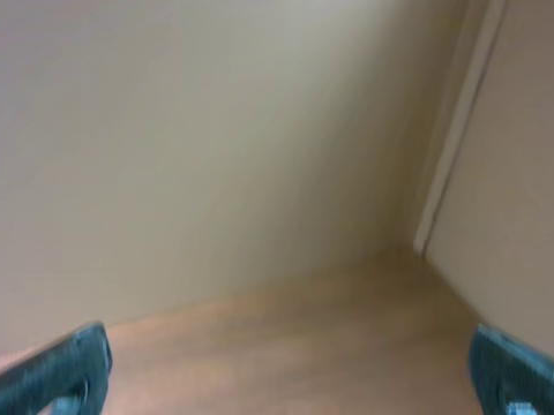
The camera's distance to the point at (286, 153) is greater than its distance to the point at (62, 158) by 0.098 m.
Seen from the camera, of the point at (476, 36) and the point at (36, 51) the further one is the point at (476, 36).
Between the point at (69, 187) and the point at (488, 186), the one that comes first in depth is the point at (69, 187).
